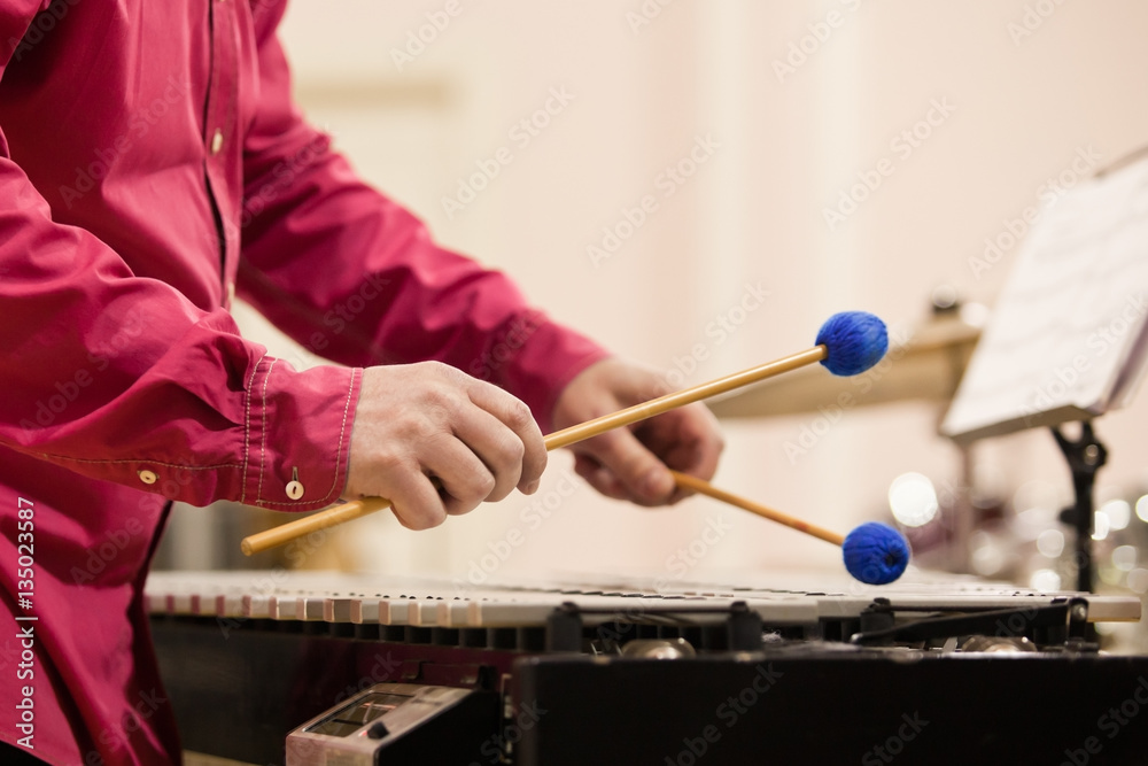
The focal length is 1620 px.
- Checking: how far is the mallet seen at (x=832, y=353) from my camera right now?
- 93.7 centimeters
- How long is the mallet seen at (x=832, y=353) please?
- 38.5 centimeters
